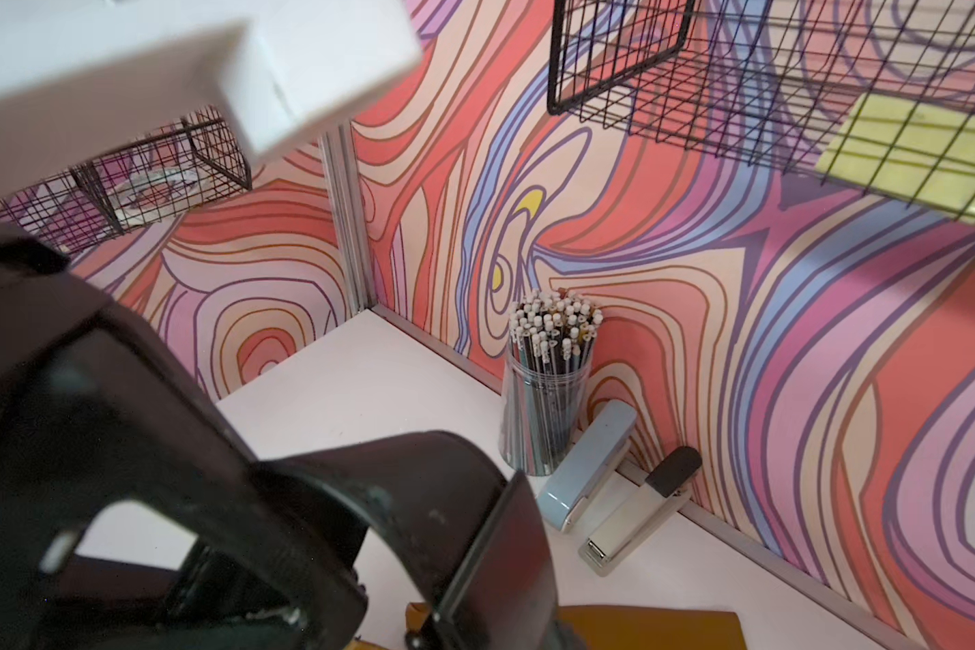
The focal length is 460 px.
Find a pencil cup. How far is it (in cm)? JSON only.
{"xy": [544, 397], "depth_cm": 45.2}
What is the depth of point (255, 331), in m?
0.683
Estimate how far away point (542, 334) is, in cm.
41.2
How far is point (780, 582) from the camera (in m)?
0.444
